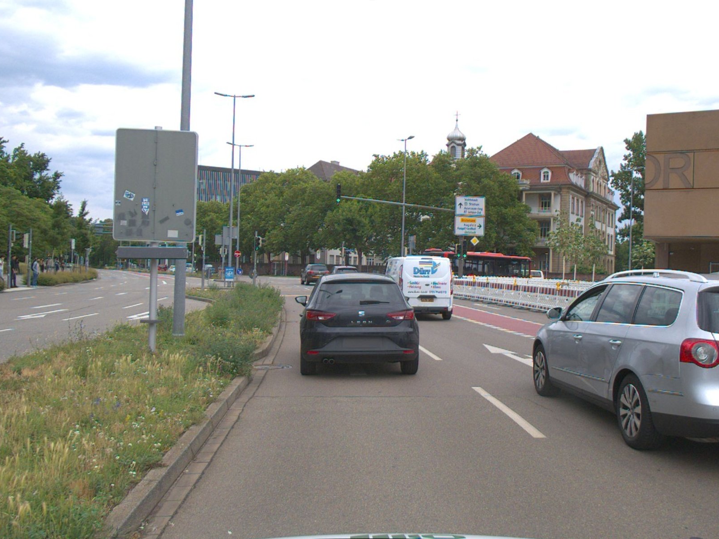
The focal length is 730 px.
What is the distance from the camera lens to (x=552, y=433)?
666cm

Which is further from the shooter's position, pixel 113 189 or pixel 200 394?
pixel 113 189

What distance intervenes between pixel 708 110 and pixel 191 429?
89.0 ft

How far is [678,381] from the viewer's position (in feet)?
18.2

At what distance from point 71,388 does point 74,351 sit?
3470 millimetres

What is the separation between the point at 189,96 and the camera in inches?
520

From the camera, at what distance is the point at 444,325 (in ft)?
67.3

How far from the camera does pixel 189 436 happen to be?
594 cm

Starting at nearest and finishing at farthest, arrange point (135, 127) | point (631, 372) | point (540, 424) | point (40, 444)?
point (40, 444), point (631, 372), point (540, 424), point (135, 127)

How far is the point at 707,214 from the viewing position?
27742mm

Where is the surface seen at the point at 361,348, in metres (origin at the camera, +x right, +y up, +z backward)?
(0.02, -0.99, -9.54)

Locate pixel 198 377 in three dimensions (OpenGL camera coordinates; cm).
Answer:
(-179, -114, -808)

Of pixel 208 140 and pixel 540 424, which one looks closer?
pixel 540 424

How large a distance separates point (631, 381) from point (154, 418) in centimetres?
411

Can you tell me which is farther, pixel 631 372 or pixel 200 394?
pixel 200 394

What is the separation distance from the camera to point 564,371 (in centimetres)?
823

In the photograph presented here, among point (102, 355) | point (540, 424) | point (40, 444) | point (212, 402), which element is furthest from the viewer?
point (102, 355)

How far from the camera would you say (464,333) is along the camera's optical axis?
18118 millimetres

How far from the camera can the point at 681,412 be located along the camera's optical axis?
17.9 ft

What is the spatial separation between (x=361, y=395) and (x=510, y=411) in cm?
197

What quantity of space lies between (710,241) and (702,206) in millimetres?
2855

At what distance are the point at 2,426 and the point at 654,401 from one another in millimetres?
5288

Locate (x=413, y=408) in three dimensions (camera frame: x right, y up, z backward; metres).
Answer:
(0.59, -1.44, -7.92)
